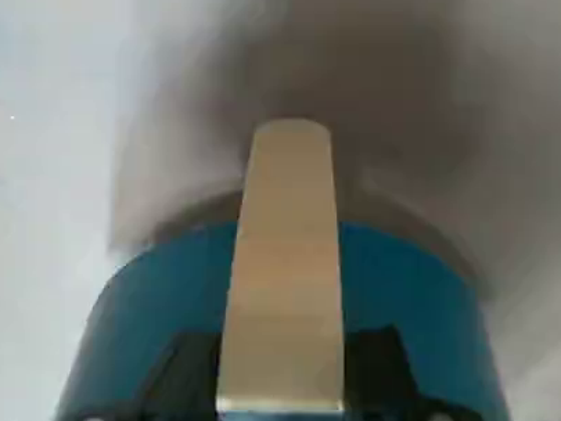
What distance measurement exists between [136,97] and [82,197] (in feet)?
0.22

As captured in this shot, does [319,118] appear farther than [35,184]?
No

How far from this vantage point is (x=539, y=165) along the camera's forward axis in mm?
249

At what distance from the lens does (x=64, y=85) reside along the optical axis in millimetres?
232

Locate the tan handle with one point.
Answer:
(283, 262)

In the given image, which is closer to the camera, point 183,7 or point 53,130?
point 183,7

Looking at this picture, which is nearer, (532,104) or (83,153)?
(532,104)

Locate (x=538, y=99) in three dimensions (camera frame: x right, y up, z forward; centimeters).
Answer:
(11.3, 4.9, 22.5)

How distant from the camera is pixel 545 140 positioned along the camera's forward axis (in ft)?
0.79

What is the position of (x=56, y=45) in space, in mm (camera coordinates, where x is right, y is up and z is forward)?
(-91, 67, 220)

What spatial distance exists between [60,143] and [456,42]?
0.596 ft

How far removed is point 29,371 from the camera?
0.37 metres

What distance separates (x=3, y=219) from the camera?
11.17 inches

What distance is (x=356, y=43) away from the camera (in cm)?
21.4

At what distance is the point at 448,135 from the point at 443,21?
0.179 feet

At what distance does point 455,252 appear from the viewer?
0.29 meters

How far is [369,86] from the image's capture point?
22.6cm

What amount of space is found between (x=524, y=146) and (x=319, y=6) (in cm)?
11.7
